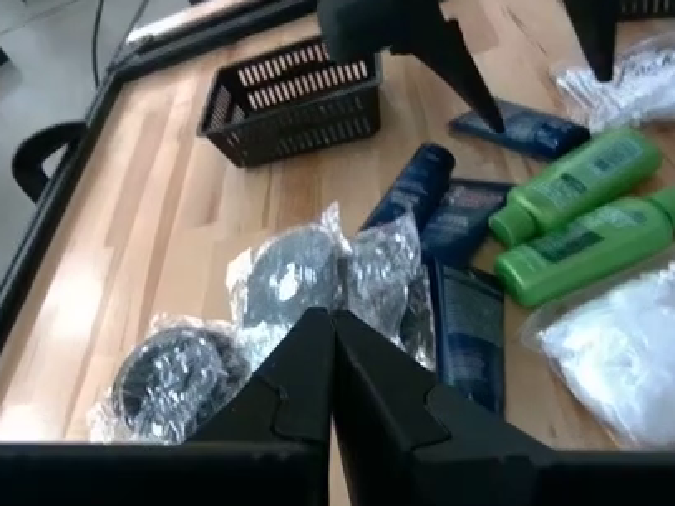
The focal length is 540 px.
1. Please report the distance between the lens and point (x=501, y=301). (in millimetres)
299 mm
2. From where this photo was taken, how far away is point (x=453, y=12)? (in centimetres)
54.3 cm
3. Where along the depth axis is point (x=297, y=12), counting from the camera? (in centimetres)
66.0 cm
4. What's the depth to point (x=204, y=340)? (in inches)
13.0 in
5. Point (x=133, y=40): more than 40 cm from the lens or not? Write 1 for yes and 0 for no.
1
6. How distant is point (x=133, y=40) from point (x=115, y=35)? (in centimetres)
356.5 cm
